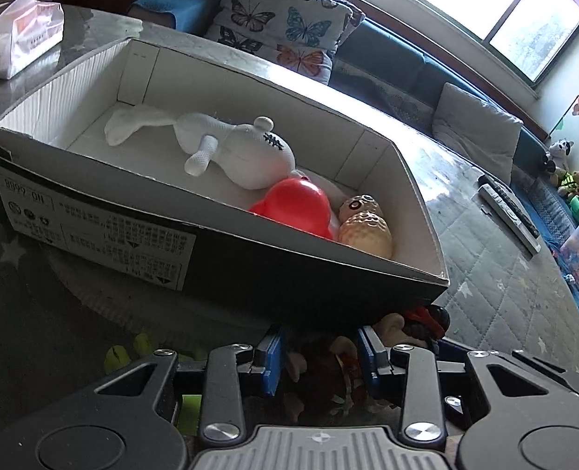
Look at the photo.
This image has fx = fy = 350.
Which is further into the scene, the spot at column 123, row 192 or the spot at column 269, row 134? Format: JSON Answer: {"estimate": "spot at column 269, row 134"}
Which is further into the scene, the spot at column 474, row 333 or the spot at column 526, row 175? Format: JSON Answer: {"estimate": "spot at column 526, row 175"}
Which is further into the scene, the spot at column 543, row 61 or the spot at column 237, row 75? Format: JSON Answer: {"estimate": "spot at column 543, row 61"}
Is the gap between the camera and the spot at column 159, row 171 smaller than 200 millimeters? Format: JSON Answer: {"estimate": false}
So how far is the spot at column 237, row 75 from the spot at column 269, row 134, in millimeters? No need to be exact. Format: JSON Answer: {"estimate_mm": 76}
